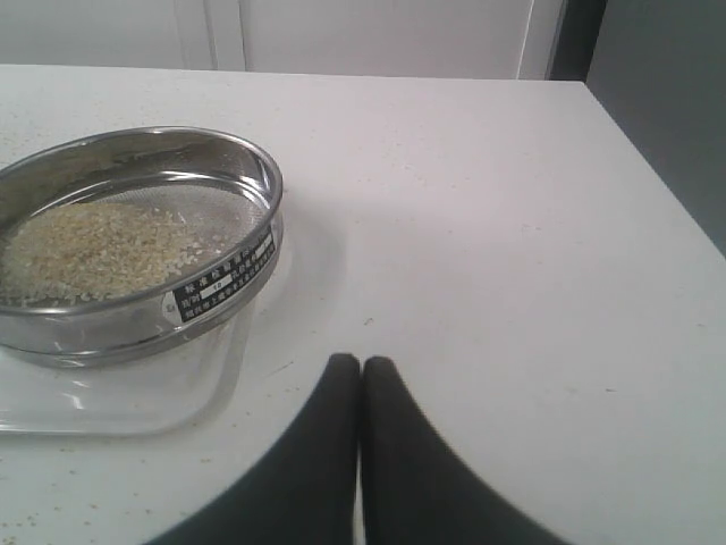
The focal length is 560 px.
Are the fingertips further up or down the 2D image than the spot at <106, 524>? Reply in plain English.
In the 2D image, the fingertips appear further up.
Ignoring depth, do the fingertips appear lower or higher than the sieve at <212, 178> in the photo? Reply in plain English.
In the photo, the fingertips appear lower than the sieve at <212, 178>.
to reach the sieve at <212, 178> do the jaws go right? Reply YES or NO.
NO.
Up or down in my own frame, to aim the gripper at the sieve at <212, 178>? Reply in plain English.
Move the gripper down.
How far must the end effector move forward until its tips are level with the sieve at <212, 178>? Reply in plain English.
Approx. 13.4 inches.
